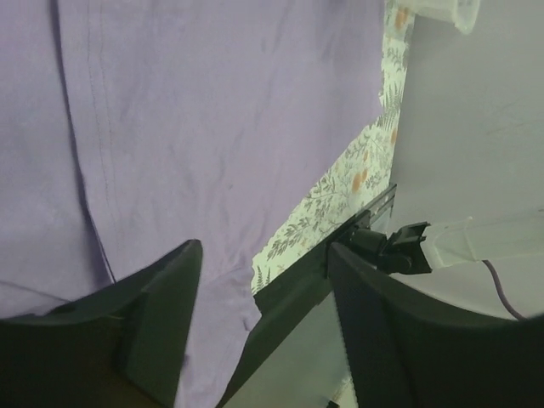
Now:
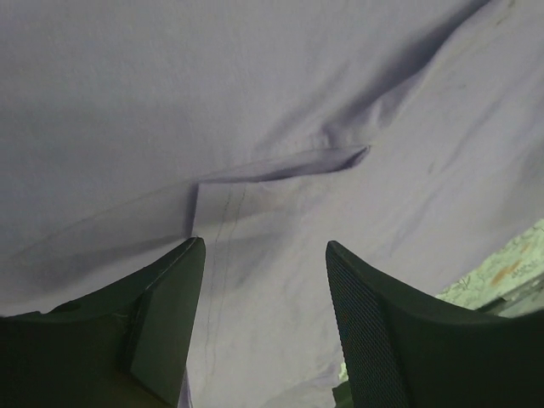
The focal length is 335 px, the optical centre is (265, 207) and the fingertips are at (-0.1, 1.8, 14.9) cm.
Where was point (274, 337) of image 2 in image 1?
[177, 209]
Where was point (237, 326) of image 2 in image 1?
[135, 186]
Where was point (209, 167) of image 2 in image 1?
out of view
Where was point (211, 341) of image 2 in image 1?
[111, 195]
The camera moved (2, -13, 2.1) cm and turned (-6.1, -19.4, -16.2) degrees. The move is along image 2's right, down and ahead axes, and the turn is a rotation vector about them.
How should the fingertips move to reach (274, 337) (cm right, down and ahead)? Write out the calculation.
Match in image 1: (177, 209)
Lens distortion: small
Corrected for the turn = (177, 209) rotated by (6.1, 19.4, 16.2) degrees = (299, 165)
Parallax in y = 165 - 337 = -172 px
Pixels from centre = 165 - 207 = -42 px
Depth = (focal length * move down - pixels from centre * move ahead) / parallax = (335 * (-13) - (-42) * 2.1) / (-172) = (-4355 - (-88.2)) / (-172) = -4266.8 / (-172) = 24.8 cm
Right of the camera = (x - centre x) * depth / focal length = (274 - 265) * 24.8 / 335 = 0.7 cm
Down from the camera = (y - centre y) * depth / focal length = (337 - 207) * 24.8 / 335 = 9.6 cm
Offset = (right, down, depth) - fingertips = (0.7, 9.6, 24.8) - (-0.1, 1.8, 14.9) = (0.8, 7.8, 9.9) cm
Between the fingers? no
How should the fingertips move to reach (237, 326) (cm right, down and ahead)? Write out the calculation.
Match in image 1: (135, 186)
Lens distortion: small
Corrected for the turn = (135, 186) rotated by (6.1, 19.4, 16.2) degrees = (267, 134)
Parallax in y = 134 - 326 = -192 px
Pixels from centre = 134 - 207 = -73 px
Depth = (focal length * move down - pixels from centre * move ahead) / parallax = (335 * (-13) - (-73) * 2.1) / (-192) = (-4355 - (-153.3)) / (-192) = -4201.7 / (-192) = 21.9 cm
Right of the camera = (x - centre x) * depth / focal length = (237 - 265) * 21.9 / 335 = -1.8 cm
Down from the camera = (y - centre y) * depth / focal length = (326 - 207) * 21.9 / 335 = 7.8 cm
Offset = (right, down, depth) - fingertips = (-1.8, 7.8, 21.9) - (-0.1, 1.8, 14.9) = (-1.7, 6.0, 7.0) cm
Between the fingers? no
